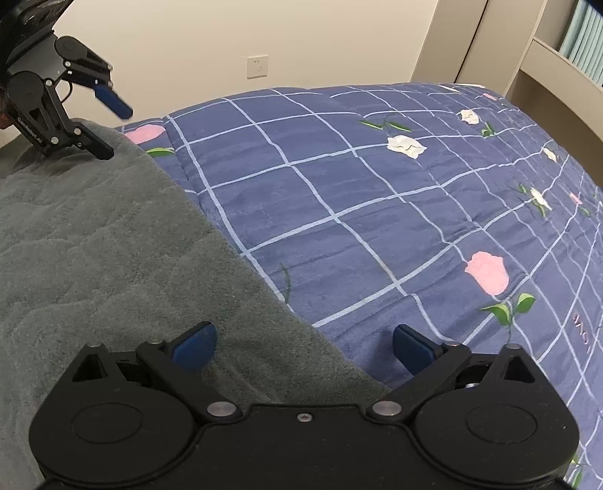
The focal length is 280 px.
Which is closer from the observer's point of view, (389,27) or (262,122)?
(262,122)

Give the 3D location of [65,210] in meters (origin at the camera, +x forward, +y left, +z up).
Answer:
(0.157, 0.187, 0.039)

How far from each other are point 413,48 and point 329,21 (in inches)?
22.74

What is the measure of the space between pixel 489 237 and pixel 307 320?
0.193 m

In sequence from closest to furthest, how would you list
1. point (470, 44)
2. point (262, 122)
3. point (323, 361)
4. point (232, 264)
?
point (323, 361), point (232, 264), point (262, 122), point (470, 44)

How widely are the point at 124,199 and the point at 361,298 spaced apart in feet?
0.594

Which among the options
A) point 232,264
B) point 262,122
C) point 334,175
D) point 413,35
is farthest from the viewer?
point 413,35

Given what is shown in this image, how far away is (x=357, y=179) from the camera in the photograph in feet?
0.772

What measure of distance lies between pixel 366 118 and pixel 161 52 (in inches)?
32.70

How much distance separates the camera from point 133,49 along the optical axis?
579mm

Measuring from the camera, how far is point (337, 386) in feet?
0.434

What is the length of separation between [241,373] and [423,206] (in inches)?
7.82

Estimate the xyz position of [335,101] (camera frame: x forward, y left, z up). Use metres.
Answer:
(0.320, -0.037, 0.203)

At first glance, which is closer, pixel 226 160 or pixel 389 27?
pixel 226 160

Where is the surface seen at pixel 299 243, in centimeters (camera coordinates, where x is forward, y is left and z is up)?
(19.0, 0.5, 1.1)

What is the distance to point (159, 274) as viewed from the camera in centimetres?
15.1

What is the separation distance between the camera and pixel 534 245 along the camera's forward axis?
9.31 inches

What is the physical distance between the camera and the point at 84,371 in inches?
2.60

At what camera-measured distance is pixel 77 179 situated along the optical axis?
0.578 feet

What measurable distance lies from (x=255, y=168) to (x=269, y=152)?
0.026m

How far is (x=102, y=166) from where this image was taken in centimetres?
19.1

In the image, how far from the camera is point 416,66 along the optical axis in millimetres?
1224
